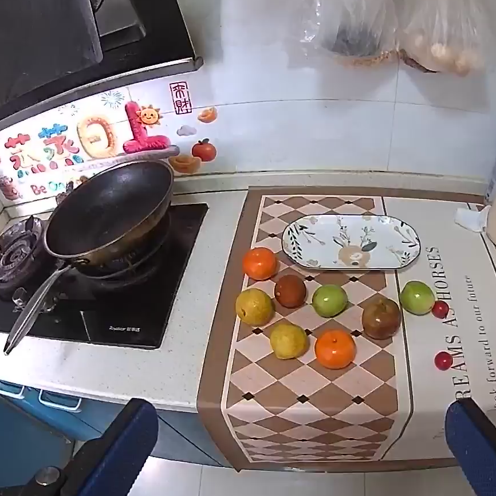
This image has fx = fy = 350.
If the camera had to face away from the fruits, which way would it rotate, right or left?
Left
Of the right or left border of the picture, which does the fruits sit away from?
Left
